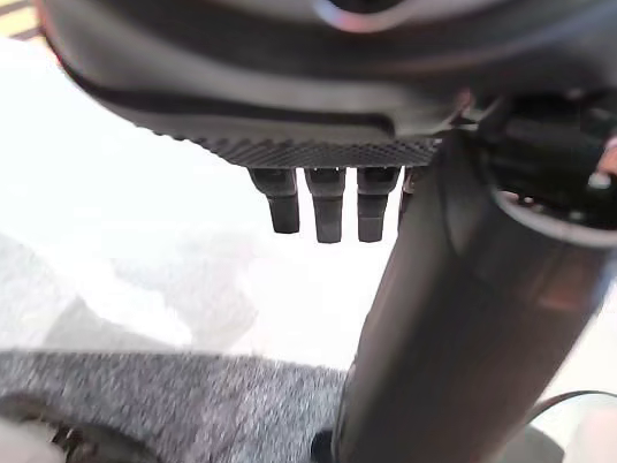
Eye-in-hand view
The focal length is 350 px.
Prompt: Estimate how far point 551,378 lies from point 355,123 in the physical scene. A rough figure will do.
Response: 65 millimeters

Prompt: How much farther away does point 134,233 sit than point 405,122? A rough figure will do.
Response: 462 millimeters

Prompt: Give me the depth of point 558,342. A rough figure will do.
Response: 60 millimeters

Prompt: Of point 421,364 and point 236,241, which sits deeper in the scene?
Response: point 236,241

Prompt: What's the camera's distance to point 551,378? A rough figure will do.
Response: 66 millimeters

Prompt: how far away is point 558,342 from point 405,122
A rough figure will do.
Response: 49 millimeters

